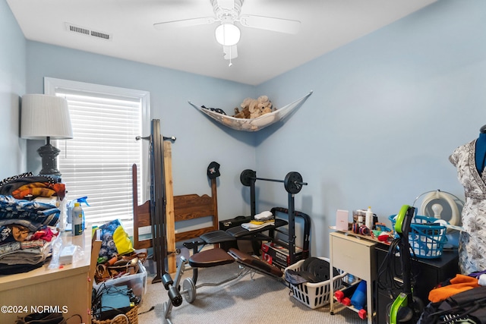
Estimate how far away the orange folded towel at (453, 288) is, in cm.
124.3
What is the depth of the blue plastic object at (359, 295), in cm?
194.0
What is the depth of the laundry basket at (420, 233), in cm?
157.7
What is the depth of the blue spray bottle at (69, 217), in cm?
203.1
